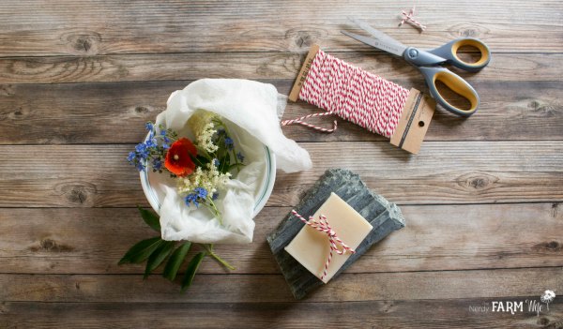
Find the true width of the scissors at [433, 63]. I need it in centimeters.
It measures about 8.3 centimeters.

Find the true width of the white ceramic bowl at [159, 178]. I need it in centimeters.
It measures about 15.8 centimeters.

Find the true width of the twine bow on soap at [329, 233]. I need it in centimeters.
It measures about 6.0 centimeters.

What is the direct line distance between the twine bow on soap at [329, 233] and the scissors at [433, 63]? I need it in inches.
Somewhere around 10.7 inches.

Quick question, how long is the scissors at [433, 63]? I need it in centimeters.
Best guess, 20.2 centimeters.

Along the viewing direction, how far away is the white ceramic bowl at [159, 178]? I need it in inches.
31.9 inches.

